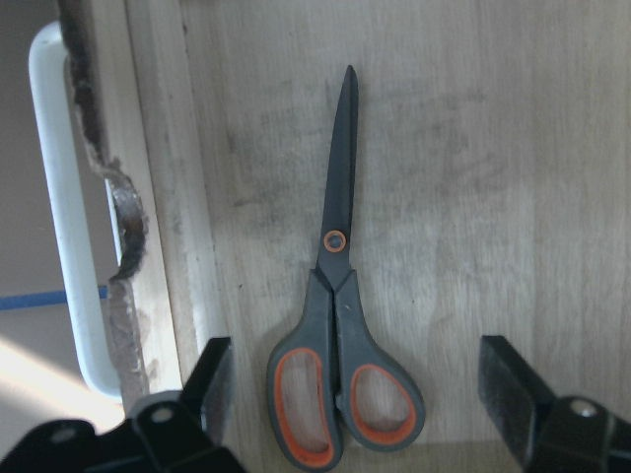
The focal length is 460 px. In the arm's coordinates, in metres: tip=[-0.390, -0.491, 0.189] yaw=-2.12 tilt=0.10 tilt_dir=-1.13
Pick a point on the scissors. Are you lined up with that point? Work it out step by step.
Scissors: pixel (336, 325)
Where the gripper would land: (343, 300)
Gap right in the picture ~ -0.004 m
Gap up in the picture ~ -0.013 m
Picture right, in the arm's axes = (cos(yaw), sin(yaw)) = (cos(-2.12), sin(-2.12)) = (-0.522, -0.853)
Picture up, in the arm's axes = (-sin(yaw), cos(yaw)) = (0.853, -0.522)
Move = gap right * picture right + gap up * picture up = -0.004 * (-0.522, -0.853) + (-0.013) * (0.853, -0.522) = (-0.009, 0.010) m
New position = tip + move = (-0.390, -0.491) + (-0.009, 0.010) = (-0.399, -0.481) m
Length of the move = sqrt((-0.009)**2 + 0.010**2) = 0.013 m
Lined up (within 0.02 m)? 0.013 < 0.02, so yes
